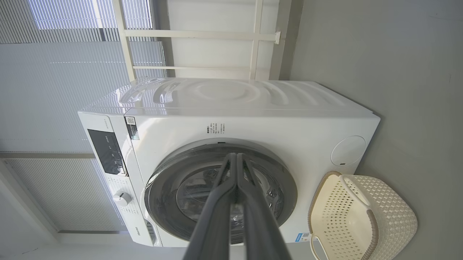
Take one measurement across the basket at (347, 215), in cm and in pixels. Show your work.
Actual size: about 29.9 cm
Edges: (308, 215), (415, 215)
Apparent size = 415 - 308 = 107 px
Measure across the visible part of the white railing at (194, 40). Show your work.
Actual size: about 90.9 cm
Edges: (120, 40), (279, 40)
Apparent size = 279 - 120 = 159 px
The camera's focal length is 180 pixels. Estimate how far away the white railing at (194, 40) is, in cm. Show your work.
Distance from the camera = focal length * actual size / apparent size = 180 * 90.9 / 159 = 102.9 cm
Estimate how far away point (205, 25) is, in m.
1.085
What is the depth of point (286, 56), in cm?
110.1
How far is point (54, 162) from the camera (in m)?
1.483
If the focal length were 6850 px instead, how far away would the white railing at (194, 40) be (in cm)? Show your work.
Distance from the camera = focal length * actual size / apparent size = 6850 * 90.9 / 159 = 3916.1 cm
